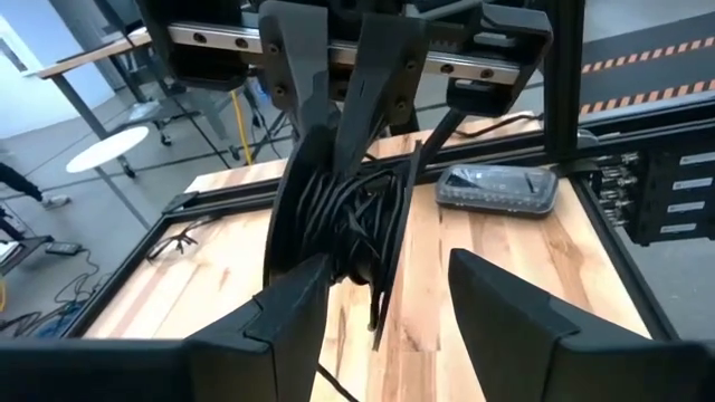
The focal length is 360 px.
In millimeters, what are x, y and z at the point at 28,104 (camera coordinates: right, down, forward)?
(-4130, -1245, 4458)

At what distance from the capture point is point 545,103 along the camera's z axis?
19.67 inches

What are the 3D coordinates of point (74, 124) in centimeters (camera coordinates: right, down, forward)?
(-367.9, -102.8, 460.3)

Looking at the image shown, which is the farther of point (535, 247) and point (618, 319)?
point (535, 247)

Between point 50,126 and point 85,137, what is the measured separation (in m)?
1.157

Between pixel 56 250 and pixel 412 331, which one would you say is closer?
pixel 412 331

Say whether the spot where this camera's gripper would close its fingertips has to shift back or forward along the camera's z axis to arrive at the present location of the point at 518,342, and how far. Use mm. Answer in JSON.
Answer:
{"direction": "back", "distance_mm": 39}

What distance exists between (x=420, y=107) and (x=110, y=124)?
2.794 metres

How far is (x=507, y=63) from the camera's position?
0.570 ft

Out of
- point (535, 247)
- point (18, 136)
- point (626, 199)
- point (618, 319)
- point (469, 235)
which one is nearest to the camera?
point (618, 319)

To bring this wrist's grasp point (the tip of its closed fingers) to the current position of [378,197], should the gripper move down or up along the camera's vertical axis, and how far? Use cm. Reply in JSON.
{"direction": "up", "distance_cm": 2.1}

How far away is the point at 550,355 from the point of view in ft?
0.200

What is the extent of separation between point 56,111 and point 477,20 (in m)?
6.042

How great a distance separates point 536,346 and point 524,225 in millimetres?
440

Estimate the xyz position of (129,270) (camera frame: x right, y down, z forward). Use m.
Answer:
(-0.410, 0.118, 0.635)

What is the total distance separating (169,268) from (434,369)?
483 millimetres

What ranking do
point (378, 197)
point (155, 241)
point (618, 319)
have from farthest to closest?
point (155, 241), point (618, 319), point (378, 197)

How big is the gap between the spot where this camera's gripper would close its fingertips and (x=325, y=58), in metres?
0.092

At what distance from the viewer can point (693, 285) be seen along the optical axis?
105.6cm

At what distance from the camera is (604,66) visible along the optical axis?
2.038m

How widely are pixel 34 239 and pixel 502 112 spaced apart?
3164 mm

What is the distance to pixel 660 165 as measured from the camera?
0.507 metres

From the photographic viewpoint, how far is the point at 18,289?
2.220 m

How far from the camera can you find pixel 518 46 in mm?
171

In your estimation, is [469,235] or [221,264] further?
[221,264]

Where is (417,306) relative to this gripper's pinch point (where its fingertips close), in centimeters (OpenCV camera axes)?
(5.5, 9.9, 30.7)

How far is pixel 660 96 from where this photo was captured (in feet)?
5.436
